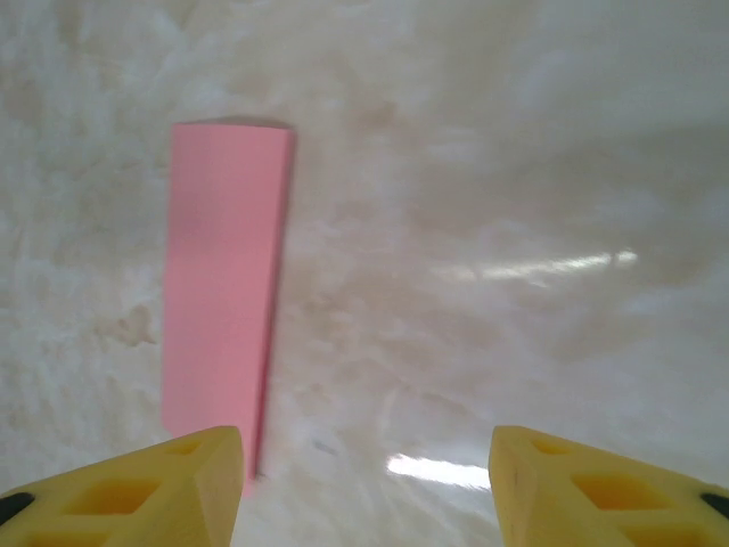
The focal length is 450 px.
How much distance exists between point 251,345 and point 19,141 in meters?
0.284

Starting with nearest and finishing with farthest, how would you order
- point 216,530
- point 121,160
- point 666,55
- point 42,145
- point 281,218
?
point 216,530, point 666,55, point 281,218, point 121,160, point 42,145

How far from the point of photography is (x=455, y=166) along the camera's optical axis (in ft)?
0.538

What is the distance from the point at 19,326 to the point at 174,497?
42.3 centimetres

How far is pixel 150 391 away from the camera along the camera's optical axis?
0.285 m

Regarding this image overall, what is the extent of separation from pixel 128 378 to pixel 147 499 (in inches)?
10.65

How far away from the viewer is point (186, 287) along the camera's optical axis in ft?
0.836

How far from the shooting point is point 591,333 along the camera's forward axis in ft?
0.474

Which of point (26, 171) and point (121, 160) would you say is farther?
point (26, 171)

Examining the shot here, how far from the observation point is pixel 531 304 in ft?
0.505

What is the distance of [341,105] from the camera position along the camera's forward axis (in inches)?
7.39

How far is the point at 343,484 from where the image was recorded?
0.206 meters

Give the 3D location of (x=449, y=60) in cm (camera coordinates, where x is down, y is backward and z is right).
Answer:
(-7.9, -16.1, 3.1)

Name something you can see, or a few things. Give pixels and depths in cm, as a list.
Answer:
- sheet [222, 296]: 23.9 cm

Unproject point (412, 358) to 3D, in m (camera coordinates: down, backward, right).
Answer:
(0.032, -0.181, 0.019)

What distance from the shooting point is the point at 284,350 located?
0.218 metres

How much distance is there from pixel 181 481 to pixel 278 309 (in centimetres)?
15.2

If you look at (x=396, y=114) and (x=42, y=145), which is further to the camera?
(x=42, y=145)
